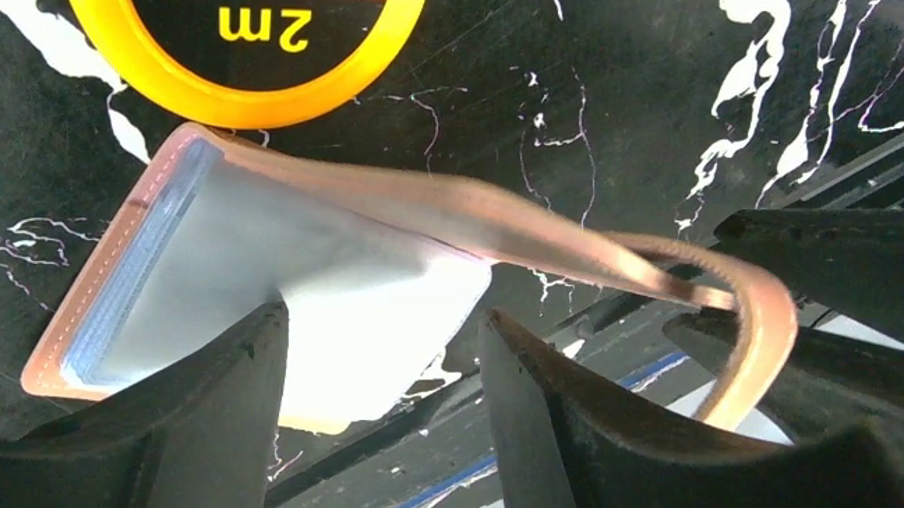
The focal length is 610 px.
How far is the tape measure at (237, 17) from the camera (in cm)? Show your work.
True size ~ 5.2 cm
Edge pixels: (77, 17), (417, 17)
Apparent size = 417 - 77 = 340 px
Distance = focal length * true size / apparent size = 610 * 5.2 / 340 = 9.3 cm
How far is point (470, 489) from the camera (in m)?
0.317
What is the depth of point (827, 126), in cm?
21.3
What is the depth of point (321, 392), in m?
0.190
